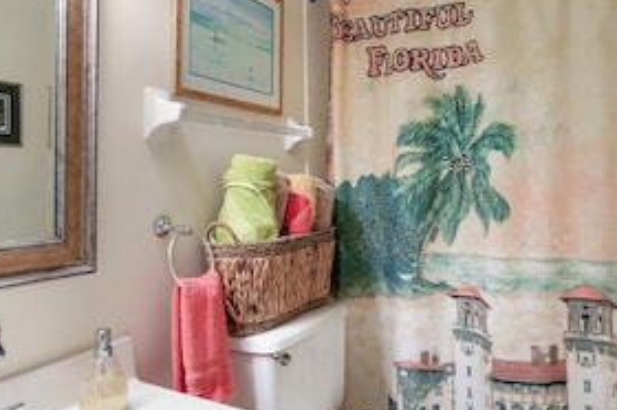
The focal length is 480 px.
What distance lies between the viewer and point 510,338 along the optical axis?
4.76 feet

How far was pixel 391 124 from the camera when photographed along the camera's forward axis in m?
1.60

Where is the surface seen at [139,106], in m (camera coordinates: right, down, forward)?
(-0.39, -0.23, 1.10)

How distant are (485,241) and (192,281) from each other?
0.89 metres

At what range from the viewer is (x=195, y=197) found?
127 centimetres

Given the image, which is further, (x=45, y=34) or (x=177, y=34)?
(x=177, y=34)

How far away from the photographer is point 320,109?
1.78m

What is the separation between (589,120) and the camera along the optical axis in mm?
1347

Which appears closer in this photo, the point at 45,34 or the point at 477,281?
the point at 45,34

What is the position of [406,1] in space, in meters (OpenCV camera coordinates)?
(0.33, -0.69, 1.56)

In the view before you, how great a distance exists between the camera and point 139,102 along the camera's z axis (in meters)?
1.10

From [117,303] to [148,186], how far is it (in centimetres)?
27

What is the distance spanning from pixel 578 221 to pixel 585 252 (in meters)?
0.09

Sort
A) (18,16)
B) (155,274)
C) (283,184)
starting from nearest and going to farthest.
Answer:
1. (18,16)
2. (155,274)
3. (283,184)

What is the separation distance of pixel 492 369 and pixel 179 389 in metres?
0.94

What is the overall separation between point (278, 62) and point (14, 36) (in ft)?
2.63

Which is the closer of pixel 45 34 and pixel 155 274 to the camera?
pixel 45 34

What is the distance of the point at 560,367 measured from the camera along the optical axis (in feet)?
4.63

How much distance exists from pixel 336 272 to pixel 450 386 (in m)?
0.51

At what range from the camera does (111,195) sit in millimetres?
1053

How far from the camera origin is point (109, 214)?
105 centimetres

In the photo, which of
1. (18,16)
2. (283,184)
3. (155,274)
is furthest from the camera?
(283,184)

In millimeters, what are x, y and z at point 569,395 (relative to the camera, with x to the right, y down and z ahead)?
(763, 548, 1404)
